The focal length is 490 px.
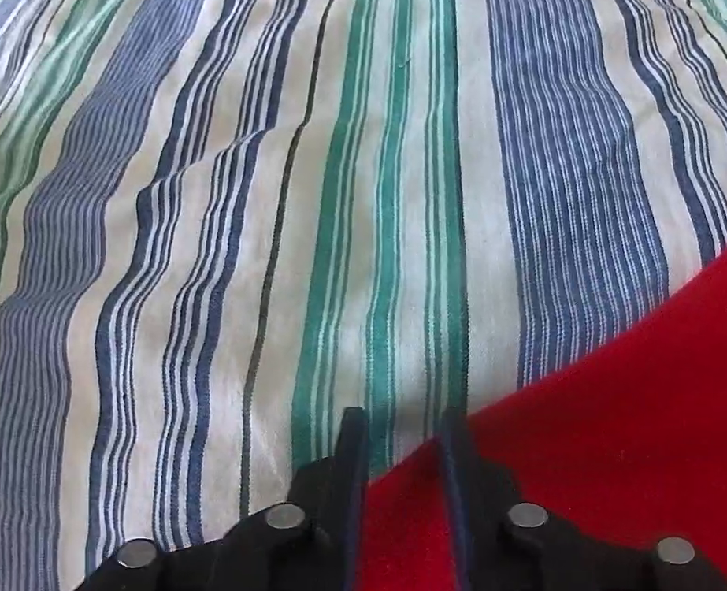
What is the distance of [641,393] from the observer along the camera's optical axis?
0.114 meters

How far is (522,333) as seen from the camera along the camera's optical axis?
5.07 inches

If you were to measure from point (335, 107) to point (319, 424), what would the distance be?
0.115m

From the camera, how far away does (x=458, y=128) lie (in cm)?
16.1

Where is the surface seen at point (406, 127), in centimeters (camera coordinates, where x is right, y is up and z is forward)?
(1.5, 6.0, 16.6)

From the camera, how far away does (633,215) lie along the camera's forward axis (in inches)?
5.41

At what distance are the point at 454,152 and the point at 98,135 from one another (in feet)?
0.501

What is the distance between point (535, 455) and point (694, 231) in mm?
91

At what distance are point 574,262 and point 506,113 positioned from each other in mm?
62

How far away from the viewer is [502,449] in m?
0.116

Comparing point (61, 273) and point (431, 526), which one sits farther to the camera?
point (61, 273)

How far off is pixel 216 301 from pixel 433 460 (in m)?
0.079

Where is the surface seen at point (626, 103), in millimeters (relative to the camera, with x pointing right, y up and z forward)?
(99, 74, 155)

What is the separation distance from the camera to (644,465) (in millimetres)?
108

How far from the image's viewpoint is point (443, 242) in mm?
144

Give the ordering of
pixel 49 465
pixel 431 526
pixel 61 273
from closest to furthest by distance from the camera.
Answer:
pixel 431 526 → pixel 49 465 → pixel 61 273

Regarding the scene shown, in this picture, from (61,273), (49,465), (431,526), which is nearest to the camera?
(431,526)

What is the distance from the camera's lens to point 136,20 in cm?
21.8

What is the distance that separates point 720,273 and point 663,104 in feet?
0.245

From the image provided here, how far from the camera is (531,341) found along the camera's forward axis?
0.419ft

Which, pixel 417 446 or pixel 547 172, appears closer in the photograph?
pixel 417 446

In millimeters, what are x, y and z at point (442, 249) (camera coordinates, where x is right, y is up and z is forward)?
(23, 14, 144)
